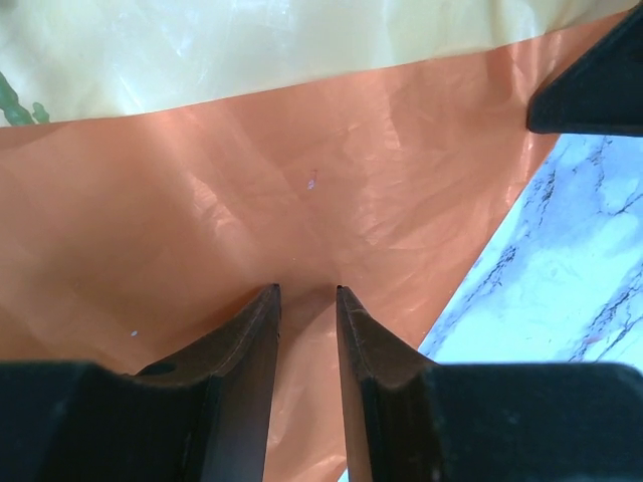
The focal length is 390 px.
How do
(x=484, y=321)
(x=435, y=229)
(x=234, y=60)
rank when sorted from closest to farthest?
(x=234, y=60)
(x=435, y=229)
(x=484, y=321)

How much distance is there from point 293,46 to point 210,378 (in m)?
0.104

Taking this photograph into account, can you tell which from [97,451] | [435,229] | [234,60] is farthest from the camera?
[435,229]

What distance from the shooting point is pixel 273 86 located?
128mm

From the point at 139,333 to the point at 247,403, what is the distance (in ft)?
0.256

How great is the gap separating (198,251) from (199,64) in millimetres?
61

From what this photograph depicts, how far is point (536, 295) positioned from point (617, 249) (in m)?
0.047

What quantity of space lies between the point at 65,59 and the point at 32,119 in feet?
0.067

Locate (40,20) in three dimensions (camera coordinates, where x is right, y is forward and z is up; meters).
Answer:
(-0.078, 0.107, 0.062)

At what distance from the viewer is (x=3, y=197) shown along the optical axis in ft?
0.391

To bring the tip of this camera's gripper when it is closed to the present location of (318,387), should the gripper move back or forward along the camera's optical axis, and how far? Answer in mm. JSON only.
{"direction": "forward", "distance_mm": 22}

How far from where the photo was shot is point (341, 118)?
13.6cm

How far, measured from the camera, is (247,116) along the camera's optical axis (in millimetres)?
129

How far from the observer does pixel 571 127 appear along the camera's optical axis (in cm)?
14.0

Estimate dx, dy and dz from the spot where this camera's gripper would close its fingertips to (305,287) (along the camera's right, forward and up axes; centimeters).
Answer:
(-0.1, 0.5, 0.2)

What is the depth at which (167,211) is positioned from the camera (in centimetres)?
13.2

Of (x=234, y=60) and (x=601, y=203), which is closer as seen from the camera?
(x=234, y=60)

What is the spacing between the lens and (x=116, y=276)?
0.443 feet

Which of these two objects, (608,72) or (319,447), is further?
(319,447)

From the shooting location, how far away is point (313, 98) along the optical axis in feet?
0.432

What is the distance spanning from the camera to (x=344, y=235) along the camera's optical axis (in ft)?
0.494

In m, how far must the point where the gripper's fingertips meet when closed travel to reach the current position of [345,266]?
0.019

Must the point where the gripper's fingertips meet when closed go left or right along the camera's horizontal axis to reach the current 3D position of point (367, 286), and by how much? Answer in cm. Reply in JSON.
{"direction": "right", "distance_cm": 2.4}

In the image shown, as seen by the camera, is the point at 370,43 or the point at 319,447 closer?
the point at 370,43

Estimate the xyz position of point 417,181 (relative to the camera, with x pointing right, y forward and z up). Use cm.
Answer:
(3.6, 15.0, 2.5)

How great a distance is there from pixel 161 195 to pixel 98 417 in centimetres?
10.5

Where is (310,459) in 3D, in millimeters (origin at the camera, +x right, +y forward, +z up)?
(-6, 184, -101)
